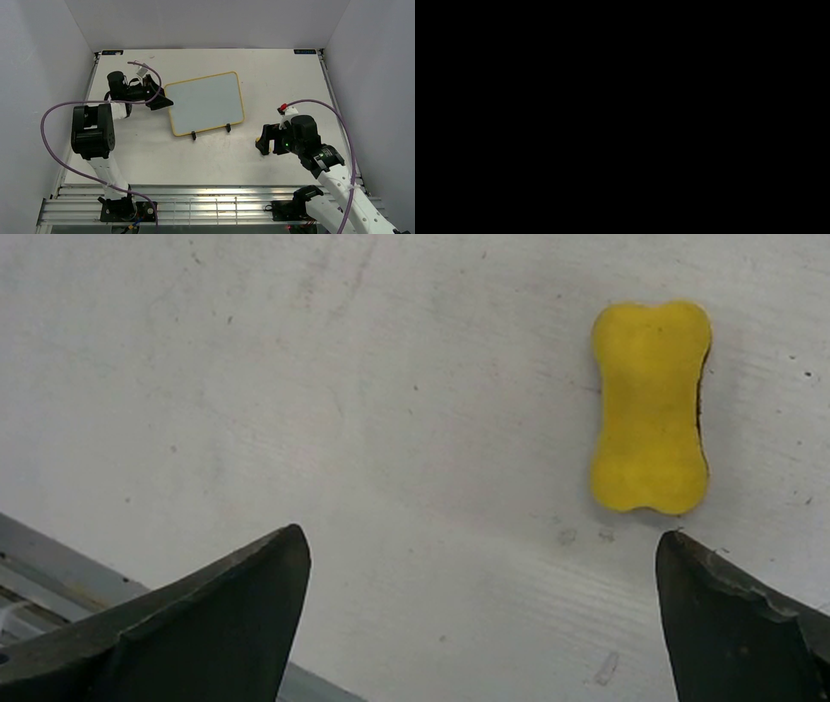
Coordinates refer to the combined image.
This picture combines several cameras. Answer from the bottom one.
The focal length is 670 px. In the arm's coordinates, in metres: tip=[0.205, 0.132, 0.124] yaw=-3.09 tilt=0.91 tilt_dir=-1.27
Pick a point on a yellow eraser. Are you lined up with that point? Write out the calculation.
Yellow eraser: pixel (649, 407)
Going straight down, the gripper lands at: (581, 508)
Error right in the picture ≈ 0.027 m
Error up in the picture ≈ 0.036 m
Picture right, in the arm's axes = (cos(yaw), sin(yaw)) = (cos(-3.09), sin(-3.09)) = (-0.999, -0.052)
Picture up, in the arm's axes = (-sin(yaw), cos(yaw)) = (0.052, -0.999)
Move = error right × picture right + error up × picture up = 0.027 × (-0.999, -0.052) + 0.036 × (0.052, -0.999) = (-0.025, -0.037) m
Target = tip + move = (0.205, 0.132) + (-0.025, -0.037) = (0.180, 0.095) m
Length of the move = √((-0.025)² + (-0.037)²) = 0.045 m
Lined up (within 0.02 m)? 0.045 ≥ 0.02, so no
